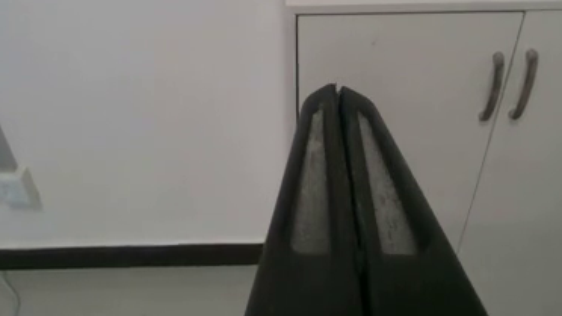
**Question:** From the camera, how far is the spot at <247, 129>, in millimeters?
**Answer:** 843 millimeters.

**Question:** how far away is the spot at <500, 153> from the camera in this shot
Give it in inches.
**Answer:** 22.0 inches.

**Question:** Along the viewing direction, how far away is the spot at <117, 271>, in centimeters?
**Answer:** 106.3 centimeters.

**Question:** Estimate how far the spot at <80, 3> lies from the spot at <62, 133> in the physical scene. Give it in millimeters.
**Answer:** 243 millimeters.

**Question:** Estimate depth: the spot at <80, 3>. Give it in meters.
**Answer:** 0.700 meters.

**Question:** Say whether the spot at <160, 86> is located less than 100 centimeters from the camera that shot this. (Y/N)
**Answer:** Y.

